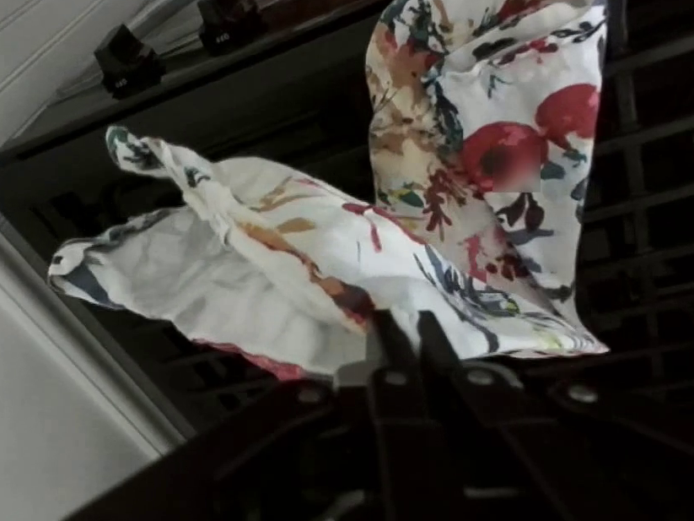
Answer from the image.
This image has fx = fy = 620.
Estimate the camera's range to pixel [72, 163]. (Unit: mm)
448 mm
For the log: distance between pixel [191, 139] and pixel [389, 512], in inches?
14.9 in
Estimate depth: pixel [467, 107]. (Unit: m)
0.366 m
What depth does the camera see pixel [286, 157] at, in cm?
43.8 cm
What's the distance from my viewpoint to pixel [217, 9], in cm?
45.3 cm
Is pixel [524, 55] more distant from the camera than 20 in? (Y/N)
N
